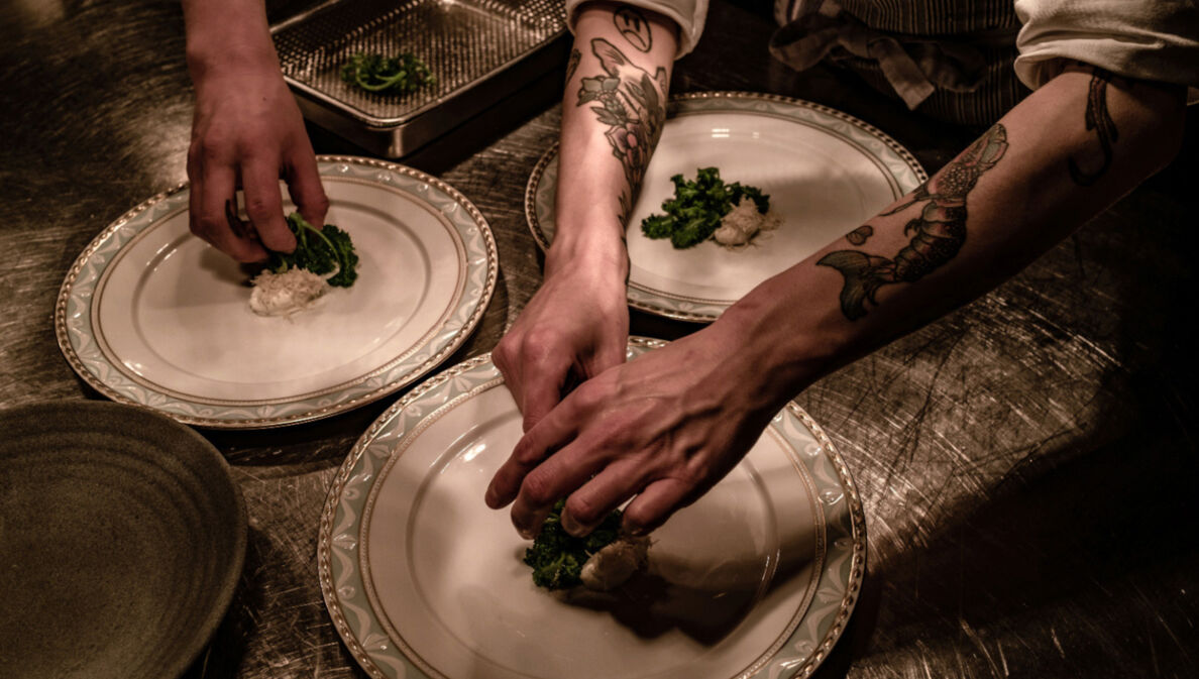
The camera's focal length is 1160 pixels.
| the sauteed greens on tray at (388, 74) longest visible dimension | 7.4 cm |
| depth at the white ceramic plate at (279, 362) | 72.0 cm |
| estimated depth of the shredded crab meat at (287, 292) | 74.5 cm |
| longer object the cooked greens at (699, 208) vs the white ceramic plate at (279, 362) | the white ceramic plate |
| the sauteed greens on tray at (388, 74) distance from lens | 90.2 cm |
